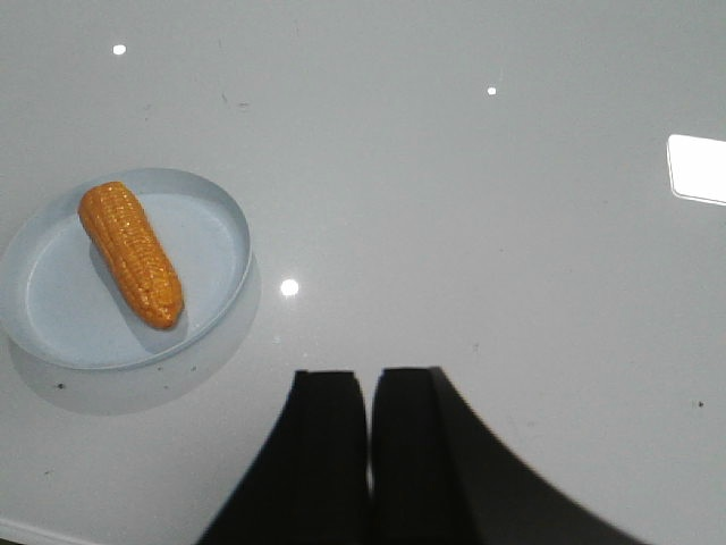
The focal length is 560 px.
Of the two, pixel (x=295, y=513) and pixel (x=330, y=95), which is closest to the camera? pixel (x=295, y=513)
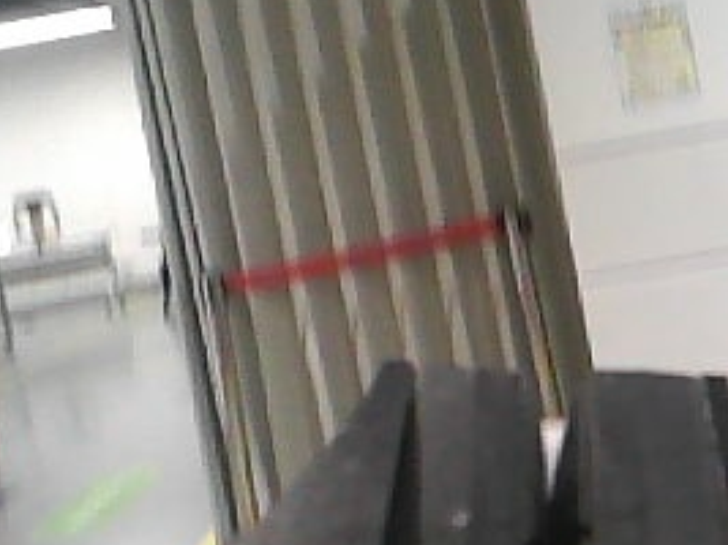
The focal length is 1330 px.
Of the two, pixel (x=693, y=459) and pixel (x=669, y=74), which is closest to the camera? pixel (x=693, y=459)
